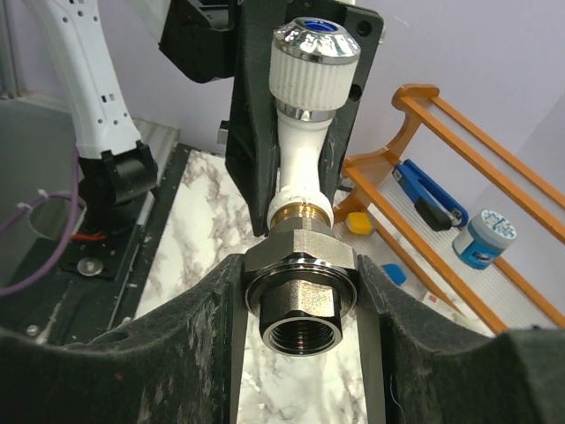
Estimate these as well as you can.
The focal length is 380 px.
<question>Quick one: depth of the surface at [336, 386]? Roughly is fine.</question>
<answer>52 centimeters or so.</answer>
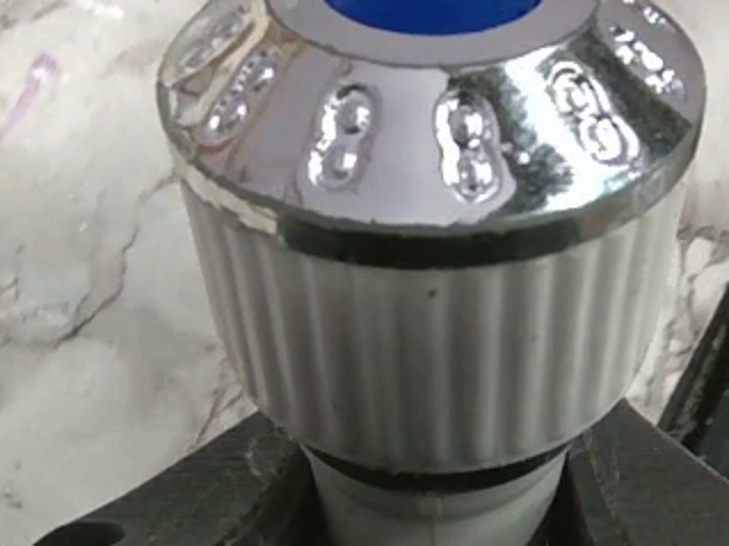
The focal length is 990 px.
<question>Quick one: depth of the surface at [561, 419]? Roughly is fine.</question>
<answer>7 centimeters or so.</answer>
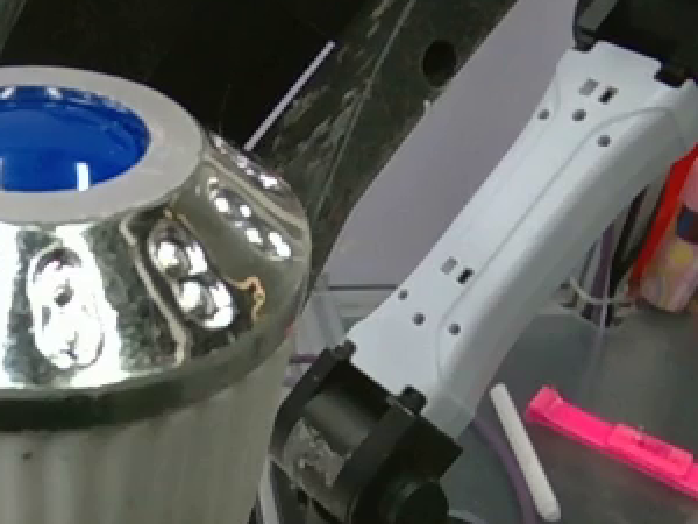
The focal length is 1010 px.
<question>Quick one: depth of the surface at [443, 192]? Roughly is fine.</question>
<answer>85 centimeters or so.</answer>
